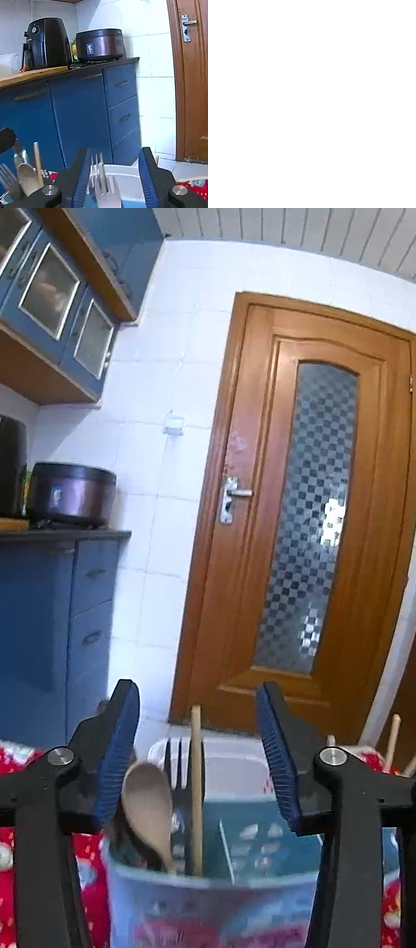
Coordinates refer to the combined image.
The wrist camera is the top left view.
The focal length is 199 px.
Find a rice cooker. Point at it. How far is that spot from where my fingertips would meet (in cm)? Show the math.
Where the fingertips would meet: at (115, 157), depth ≈ 12.9 cm
Rice cooker: at (101, 44), depth ≈ 119.6 cm
Forward = object depth − fingertip depth = 119.6 − 12.9 = 106.7 cm
Right of the fingertips ≈ -7.8 cm
Down from the fingertips ≈ -39.7 cm
Distance = √(forward² + right² + down²) = √(106.7² + (-7.8)² + (-39.7)²) = 114.1 cm
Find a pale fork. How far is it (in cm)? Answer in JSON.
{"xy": [108, 198], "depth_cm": 19.8}
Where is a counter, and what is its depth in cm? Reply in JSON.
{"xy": [34, 77], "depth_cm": 71.1}
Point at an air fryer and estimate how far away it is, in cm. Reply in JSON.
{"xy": [47, 42], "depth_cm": 96.6}
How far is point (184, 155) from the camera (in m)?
1.410
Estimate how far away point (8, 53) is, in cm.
110.0
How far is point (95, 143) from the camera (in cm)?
108.5
